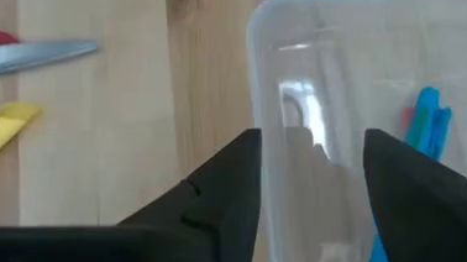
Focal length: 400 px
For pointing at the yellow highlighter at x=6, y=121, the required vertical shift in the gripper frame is down.
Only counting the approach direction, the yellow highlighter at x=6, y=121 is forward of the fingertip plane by 0.086 metres.
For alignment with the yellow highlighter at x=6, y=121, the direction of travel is left.
